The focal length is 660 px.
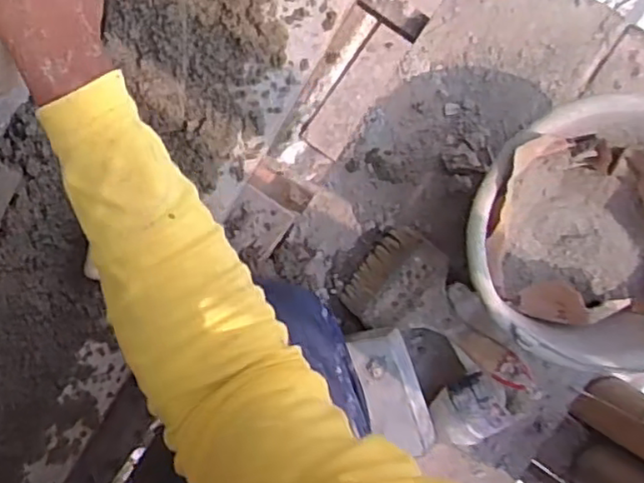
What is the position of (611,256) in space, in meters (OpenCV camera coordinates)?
(0.290, 0.016, 0.703)

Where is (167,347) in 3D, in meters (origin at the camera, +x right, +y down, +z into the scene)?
(-0.093, 0.064, 0.387)

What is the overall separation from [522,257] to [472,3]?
301 millimetres

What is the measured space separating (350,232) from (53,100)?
471 millimetres

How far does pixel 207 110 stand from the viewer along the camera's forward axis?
0.692m

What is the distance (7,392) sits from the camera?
0.662 metres

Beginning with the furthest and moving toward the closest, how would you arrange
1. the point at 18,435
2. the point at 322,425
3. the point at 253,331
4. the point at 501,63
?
the point at 501,63, the point at 18,435, the point at 253,331, the point at 322,425

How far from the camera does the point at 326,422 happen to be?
1.159 feet

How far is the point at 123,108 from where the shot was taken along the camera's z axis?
0.358 meters

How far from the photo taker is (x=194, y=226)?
387 mm

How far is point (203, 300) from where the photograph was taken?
0.381 metres

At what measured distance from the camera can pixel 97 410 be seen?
68.2 cm

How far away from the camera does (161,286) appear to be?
37.6 centimetres

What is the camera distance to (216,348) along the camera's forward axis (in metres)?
0.384

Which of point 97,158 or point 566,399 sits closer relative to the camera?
point 97,158

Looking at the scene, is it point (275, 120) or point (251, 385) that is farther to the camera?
point (275, 120)

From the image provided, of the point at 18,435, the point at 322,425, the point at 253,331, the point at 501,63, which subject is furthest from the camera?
the point at 501,63

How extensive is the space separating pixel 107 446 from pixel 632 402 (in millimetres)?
662

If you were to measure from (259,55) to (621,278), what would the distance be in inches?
17.08

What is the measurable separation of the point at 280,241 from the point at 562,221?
0.300m

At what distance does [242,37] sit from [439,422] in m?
0.468

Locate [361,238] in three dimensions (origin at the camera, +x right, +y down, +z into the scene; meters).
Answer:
(0.043, -0.003, 0.772)
